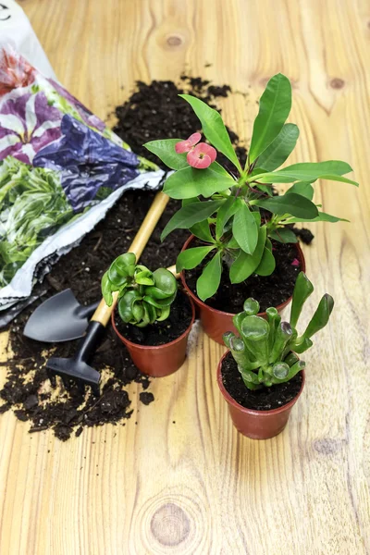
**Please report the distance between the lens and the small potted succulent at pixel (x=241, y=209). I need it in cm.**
approx. 66.6 centimetres

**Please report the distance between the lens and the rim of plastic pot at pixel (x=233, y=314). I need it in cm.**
approx. 73.0 centimetres

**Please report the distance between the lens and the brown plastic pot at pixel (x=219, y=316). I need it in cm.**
approx. 73.5 centimetres

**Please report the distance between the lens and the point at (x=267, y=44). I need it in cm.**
approx. 101.0 centimetres

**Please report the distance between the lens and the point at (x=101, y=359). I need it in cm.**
approx. 77.6 centimetres

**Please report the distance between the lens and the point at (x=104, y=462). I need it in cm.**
approx. 72.4 centimetres

